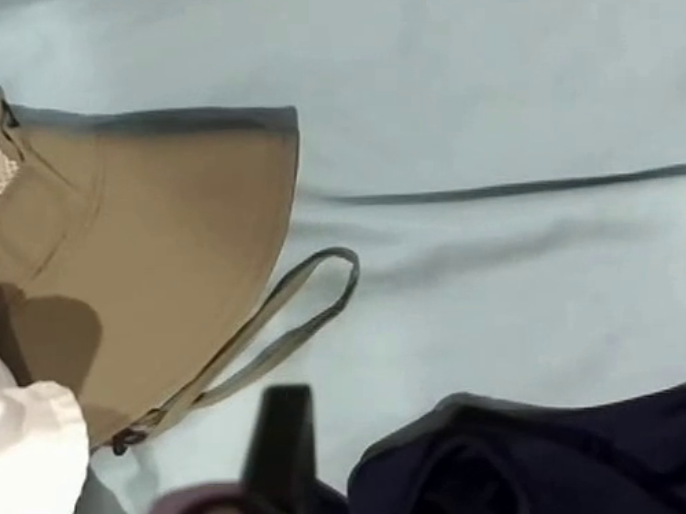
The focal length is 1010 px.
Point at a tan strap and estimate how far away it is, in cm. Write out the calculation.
Pixel: (205, 392)
Edges: (143, 440), (357, 255)
Size in pixels = sqrt((357 - 143)^2 + (440 - 255)^2) = 283 px
Actual size: about 13.5 cm
Distance from the camera = focal length * actual size / size in pixels = 1010 * 13.5 / 283 = 48.2 cm
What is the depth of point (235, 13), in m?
0.416
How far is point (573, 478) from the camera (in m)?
0.474
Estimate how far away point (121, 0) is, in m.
0.407
